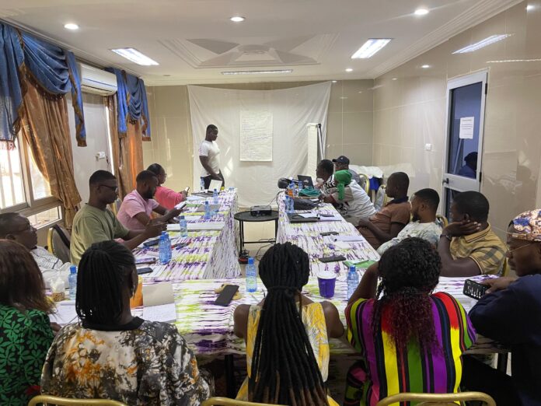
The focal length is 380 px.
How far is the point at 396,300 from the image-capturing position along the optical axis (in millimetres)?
1244

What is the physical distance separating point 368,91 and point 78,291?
7.34m

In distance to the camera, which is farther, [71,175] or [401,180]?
[71,175]

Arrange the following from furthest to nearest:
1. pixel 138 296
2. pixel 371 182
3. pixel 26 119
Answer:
pixel 371 182 → pixel 26 119 → pixel 138 296

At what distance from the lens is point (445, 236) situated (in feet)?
7.32

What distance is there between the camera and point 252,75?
275 inches

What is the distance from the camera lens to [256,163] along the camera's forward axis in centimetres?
798

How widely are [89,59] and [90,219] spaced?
344cm

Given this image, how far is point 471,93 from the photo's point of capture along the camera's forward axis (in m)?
3.76

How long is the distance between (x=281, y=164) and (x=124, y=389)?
22.8ft

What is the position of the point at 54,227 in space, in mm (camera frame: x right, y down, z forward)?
(-1623, 184, 2895)

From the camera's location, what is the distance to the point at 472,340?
133 cm

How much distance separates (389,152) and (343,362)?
5194 mm

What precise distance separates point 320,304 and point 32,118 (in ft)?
11.8

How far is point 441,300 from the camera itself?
1285 mm

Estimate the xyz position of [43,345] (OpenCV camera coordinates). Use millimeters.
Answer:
(-776, 489, 1318)

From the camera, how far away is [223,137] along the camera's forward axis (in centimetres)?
791

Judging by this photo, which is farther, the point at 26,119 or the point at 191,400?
the point at 26,119

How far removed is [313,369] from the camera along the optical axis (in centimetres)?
118

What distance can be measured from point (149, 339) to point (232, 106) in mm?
7037

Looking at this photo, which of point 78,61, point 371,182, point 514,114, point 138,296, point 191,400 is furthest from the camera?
point 371,182

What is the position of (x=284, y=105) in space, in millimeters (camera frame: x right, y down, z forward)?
(288, -1957, 7719)

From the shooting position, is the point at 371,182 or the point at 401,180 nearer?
the point at 401,180
